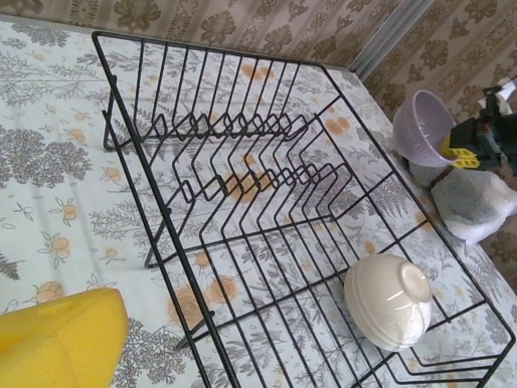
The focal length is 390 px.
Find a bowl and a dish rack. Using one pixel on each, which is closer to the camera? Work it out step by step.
Bowl: pixel (387, 291), depth ≈ 43.1 cm
Dish rack: pixel (261, 205), depth ≈ 51.2 cm
Depths: 43.1 < 51.2
Closer: bowl
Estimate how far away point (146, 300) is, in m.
0.36
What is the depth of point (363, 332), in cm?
43.6
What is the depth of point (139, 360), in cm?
32.3
